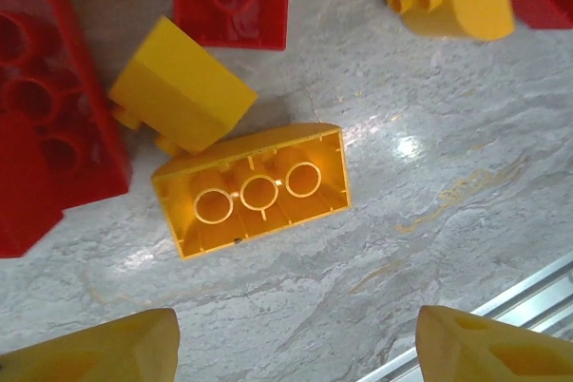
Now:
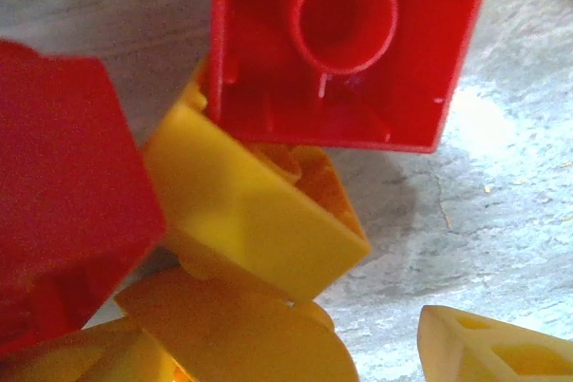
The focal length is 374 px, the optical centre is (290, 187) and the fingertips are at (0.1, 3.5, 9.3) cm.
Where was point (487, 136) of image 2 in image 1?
[331, 65]
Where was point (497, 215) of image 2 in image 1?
[351, 117]
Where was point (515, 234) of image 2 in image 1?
[365, 130]
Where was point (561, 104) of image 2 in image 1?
[367, 44]
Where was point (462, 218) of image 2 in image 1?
[329, 120]
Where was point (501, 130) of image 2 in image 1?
[338, 61]
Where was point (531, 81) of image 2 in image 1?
[347, 31]
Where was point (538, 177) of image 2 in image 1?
[367, 90]
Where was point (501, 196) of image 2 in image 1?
[349, 104]
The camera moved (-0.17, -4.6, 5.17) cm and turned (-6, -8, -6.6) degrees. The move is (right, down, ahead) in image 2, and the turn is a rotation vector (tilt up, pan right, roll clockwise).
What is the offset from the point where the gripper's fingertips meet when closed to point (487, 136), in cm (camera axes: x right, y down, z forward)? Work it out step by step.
Same point in image 1: (331, 65)
Lens distortion: small
Corrected for the turn = (331, 65) rotated by (6, 8, 6.6) degrees = (405, 25)
Shift in y = 25 − 136 = -111 px
Pixels from centre = 25 − 187 = -162 px
Depth = (focal length × move down − pixels from centre × move ahead) ÷ shift = (374 × (-4.6) − (-162) × 5.17) ÷ (-111) = (-1720.4 − (-837.54)) ÷ (-111) = -882.86 ÷ (-111) = 8.0 cm
Right of the camera = (x − centre x) × depth ÷ focal length = (487 − 290) × 8.0 ÷ 374 = 4.2 cm
Down from the camera = (y − centre y) × depth ÷ focal length = (136 − 187) × 8.0 ÷ 374 = -1.1 cm
Offset = (right, down, depth) − fingertips = (4.2, -1.1, 8.0) − (0.1, 3.5, 9.3) = (4.1, -4.6, -1.3) cm
Between the fingers? no
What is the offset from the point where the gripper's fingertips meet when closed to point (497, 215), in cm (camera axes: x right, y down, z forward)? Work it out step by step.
Same point in image 1: (351, 117)
Lens distortion: small
Corrected for the turn = (351, 117) rotated by (6, 8, 6.6) degrees = (419, 83)
Shift in y = 83 − 215 = -132 px
Pixels from centre = 83 − 187 = -104 px
Depth = (focal length × move down − pixels from centre × move ahead) ÷ shift = (374 × (-4.6) − (-104) × 5.17) ÷ (-132) = (-1720.4 − (-537.68)) ÷ (-132) = -1182.72 ÷ (-132) = 9.0 cm
Right of the camera = (x − centre x) × depth ÷ focal length = (497 − 290) × 9.0 ÷ 374 = 5.0 cm
Down from the camera = (y − centre y) × depth ÷ focal length = (215 − 187) × 9.0 ÷ 374 = 0.7 cm
Offset = (right, down, depth) − fingertips = (5.0, 0.7, 9.0) − (0.1, 3.5, 9.3) = (4.9, -2.8, -0.3) cm
Between the fingers? no
